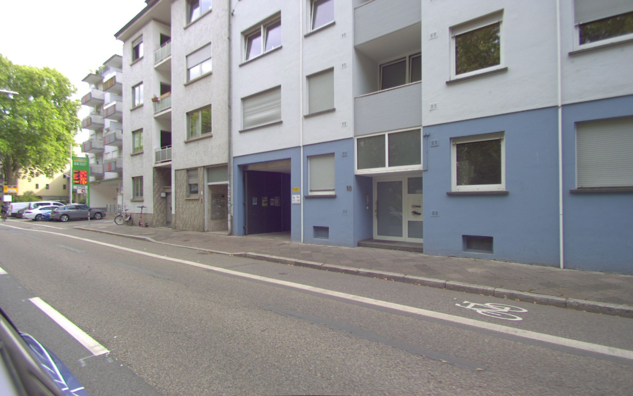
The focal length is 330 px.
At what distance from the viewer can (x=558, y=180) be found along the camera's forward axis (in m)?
6.91

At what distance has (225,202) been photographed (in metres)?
16.6

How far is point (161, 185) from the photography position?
19.7m

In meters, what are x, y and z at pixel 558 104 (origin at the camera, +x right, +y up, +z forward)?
(5.18, 1.88, 6.90)

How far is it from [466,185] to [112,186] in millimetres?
45641

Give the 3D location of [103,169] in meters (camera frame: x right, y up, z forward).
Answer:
(-22.28, 2.89, 35.14)

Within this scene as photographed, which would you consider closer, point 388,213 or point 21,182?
point 388,213

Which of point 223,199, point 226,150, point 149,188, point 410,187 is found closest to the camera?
point 410,187

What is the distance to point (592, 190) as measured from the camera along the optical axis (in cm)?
650

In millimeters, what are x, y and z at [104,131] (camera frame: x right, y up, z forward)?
(-24871, 7571, 39380)

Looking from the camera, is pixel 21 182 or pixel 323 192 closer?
pixel 323 192

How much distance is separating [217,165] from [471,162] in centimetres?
1083

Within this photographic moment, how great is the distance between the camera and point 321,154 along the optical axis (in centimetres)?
1105

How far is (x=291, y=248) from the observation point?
10640 mm

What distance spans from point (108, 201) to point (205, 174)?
118 feet

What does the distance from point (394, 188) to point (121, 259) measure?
8.54 metres

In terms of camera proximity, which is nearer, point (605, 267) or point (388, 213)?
point (605, 267)

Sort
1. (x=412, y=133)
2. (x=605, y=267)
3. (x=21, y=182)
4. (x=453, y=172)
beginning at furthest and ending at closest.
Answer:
(x=21, y=182)
(x=412, y=133)
(x=453, y=172)
(x=605, y=267)

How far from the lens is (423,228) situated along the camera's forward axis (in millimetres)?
10032

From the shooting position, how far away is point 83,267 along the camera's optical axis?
820 centimetres

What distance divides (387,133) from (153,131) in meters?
15.3

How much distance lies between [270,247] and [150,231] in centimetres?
976

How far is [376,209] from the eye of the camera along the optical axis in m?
11.0
